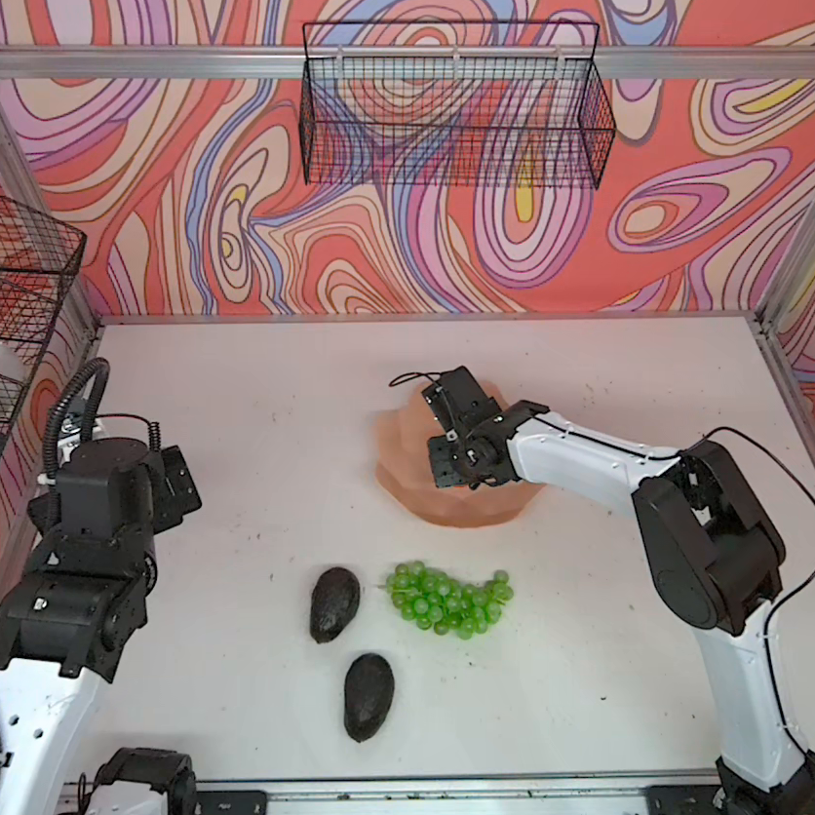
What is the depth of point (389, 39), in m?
0.930
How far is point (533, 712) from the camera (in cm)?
83.2
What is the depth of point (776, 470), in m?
0.588
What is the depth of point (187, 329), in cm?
126.0
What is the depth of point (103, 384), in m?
0.569
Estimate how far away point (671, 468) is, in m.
0.590
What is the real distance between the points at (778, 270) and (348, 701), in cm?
99.4
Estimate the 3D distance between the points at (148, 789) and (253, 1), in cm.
87.4
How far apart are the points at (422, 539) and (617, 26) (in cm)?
71.3
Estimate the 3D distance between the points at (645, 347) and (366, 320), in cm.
48.3
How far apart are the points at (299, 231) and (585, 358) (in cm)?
51.7
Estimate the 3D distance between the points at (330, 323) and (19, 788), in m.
0.927
